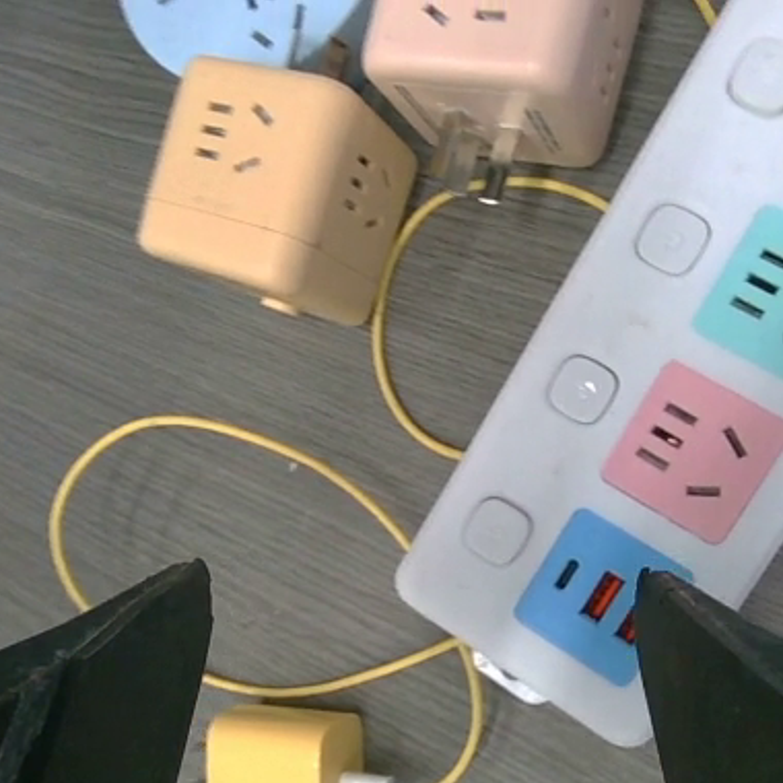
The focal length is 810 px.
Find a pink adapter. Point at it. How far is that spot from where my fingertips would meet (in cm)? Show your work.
Where the fingertips would meet: at (416, 587), depth ≈ 14.9 cm
Pink adapter: at (507, 79), depth ≈ 19.1 cm
Forward = object depth − fingertip depth = 19.1 − 14.9 = 4.2 cm
Right of the fingertips ≈ 2.1 cm
Down from the fingertips ≈ -11.6 cm
Total distance = √(forward² + right² + down²) = √(4.2² + 2.1² + (-11.6)²) = 12.5 cm
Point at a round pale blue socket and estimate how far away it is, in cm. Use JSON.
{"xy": [279, 31], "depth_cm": 24.4}
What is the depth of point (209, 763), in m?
0.251
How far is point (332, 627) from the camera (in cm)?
26.7
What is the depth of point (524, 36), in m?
0.187
